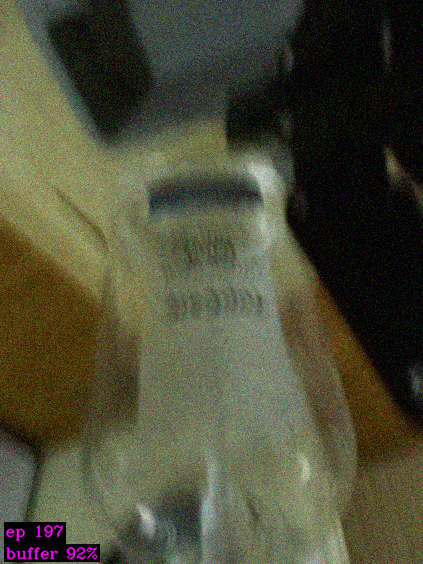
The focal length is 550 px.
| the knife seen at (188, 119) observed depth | 9.4 inches. |
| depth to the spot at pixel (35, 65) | 10.2 inches. |
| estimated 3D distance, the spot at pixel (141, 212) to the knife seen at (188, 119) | 2.0 inches. |
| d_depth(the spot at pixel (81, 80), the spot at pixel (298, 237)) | 4.3 inches. |
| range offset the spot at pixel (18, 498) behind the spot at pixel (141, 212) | 72.7 inches. |
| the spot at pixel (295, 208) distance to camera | 4.7 inches. |
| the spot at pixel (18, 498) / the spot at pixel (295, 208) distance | 89.3 inches. |
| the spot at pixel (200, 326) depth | 8.1 inches. |
